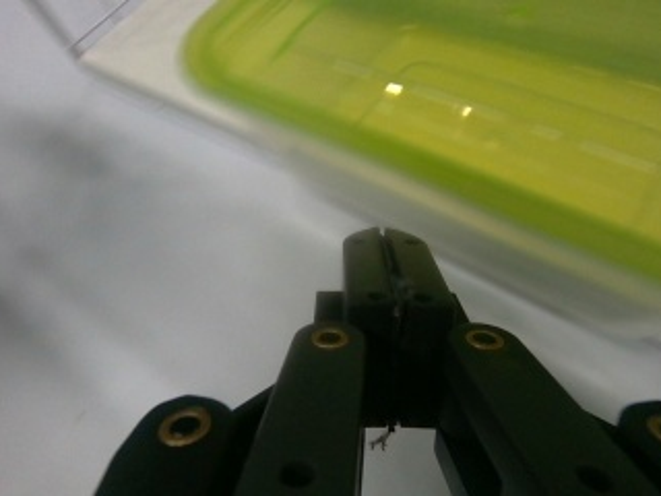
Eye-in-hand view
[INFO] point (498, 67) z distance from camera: 16.9 cm
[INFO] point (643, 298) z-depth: 11.5 cm
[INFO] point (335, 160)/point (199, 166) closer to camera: Point (335, 160)
